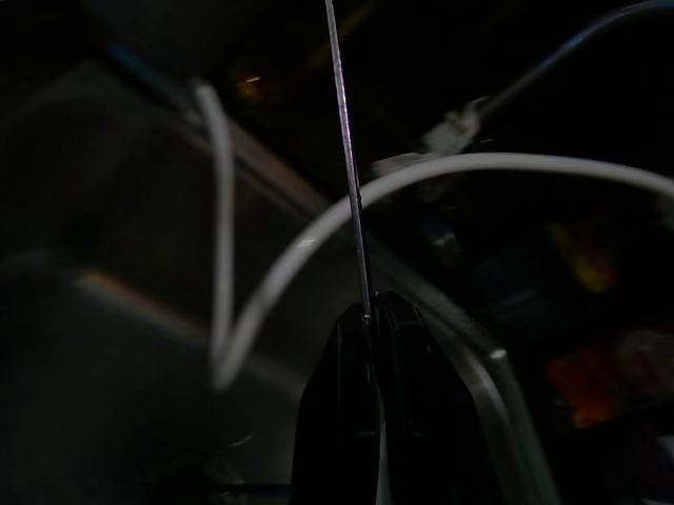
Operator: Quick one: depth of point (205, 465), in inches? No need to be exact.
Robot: 15 inches
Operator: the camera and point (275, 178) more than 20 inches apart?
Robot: no
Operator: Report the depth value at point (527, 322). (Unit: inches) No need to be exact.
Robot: 21 inches
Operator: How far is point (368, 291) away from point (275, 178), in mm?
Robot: 269 millimeters
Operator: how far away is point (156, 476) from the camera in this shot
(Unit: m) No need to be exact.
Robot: 0.35 meters
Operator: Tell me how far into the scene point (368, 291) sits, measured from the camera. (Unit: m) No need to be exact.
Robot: 0.11 meters
